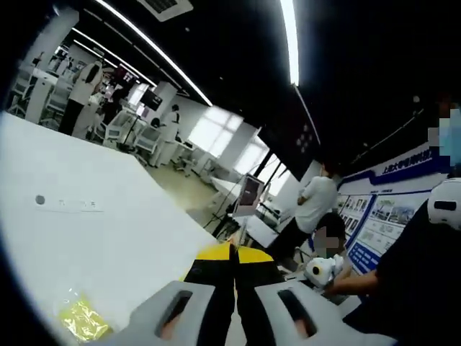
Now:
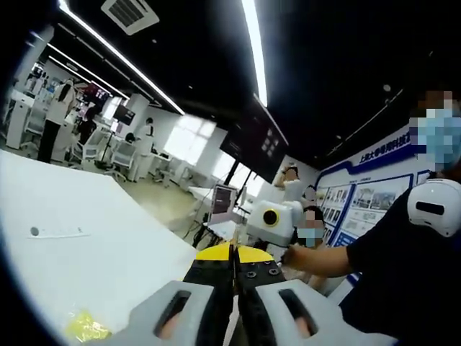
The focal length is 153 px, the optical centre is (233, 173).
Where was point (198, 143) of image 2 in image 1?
[223, 136]
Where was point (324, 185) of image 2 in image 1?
[344, 192]
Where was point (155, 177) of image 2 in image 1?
[176, 165]
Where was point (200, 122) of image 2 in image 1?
[227, 115]
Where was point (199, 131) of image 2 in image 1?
[226, 124]
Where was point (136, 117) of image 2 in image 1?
[163, 104]
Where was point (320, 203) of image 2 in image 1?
[339, 210]
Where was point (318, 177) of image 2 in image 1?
[339, 184]
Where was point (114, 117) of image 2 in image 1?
[141, 101]
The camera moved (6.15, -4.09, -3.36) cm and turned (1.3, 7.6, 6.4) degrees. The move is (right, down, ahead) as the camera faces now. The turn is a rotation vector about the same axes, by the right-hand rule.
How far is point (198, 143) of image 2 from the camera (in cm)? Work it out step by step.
Match in image 1: (223, 136)
Lens distortion: small
With the camera's turn undone = (223, 136) rotated by (-1.3, -7.6, -6.4) degrees = (198, 141)
Parallax in y = 141 - 143 = -2 px, too small to triangulate
Depth by eye ≈ 523.5 cm
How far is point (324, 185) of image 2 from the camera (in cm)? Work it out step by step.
Match in image 1: (344, 192)
Lens distortion: too large to triangulate
Depth by eye ≈ 339.0 cm
